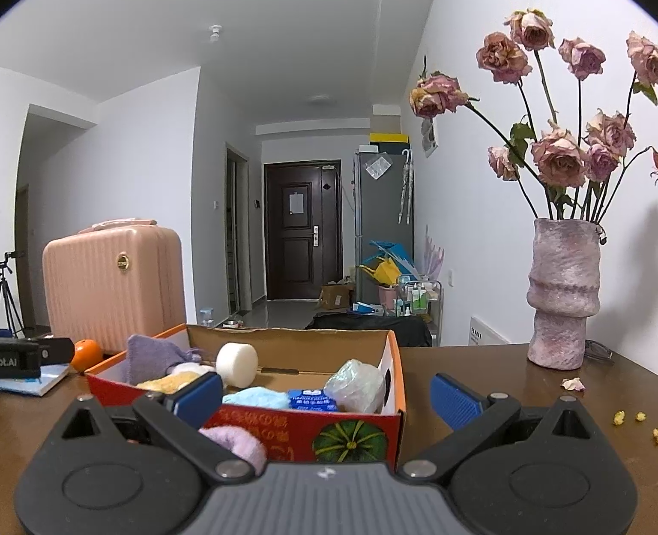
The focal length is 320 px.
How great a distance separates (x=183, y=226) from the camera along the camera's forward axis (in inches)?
102.83

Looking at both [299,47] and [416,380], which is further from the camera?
[299,47]

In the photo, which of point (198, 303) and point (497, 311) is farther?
point (198, 303)

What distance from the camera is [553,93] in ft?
1.989

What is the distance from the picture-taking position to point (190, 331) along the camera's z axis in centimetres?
46.9

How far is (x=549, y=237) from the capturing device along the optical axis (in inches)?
15.83

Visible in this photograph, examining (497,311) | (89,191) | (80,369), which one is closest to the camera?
(80,369)

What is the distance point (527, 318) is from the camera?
0.879 m

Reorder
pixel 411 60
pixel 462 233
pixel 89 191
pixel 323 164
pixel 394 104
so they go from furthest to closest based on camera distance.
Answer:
pixel 323 164 > pixel 394 104 > pixel 89 191 > pixel 411 60 > pixel 462 233

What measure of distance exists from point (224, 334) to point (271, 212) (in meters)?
4.456

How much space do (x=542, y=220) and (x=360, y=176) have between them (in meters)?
2.622

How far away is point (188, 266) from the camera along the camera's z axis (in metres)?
2.650

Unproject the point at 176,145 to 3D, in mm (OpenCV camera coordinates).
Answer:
(-1380, -1148, 2541)

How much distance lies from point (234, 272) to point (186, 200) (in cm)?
136.8

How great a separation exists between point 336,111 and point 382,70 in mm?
1411

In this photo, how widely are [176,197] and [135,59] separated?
4.771 feet

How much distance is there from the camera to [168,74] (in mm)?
2457

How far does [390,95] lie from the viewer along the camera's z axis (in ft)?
10.285

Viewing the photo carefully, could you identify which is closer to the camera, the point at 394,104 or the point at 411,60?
the point at 411,60

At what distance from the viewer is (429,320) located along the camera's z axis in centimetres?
195.3

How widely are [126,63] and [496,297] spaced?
3.349 meters

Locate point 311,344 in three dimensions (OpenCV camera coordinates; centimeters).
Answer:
(-2.5, 10.8, 44.3)

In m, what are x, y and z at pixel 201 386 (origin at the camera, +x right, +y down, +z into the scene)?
(-0.048, 0.044, 0.106)
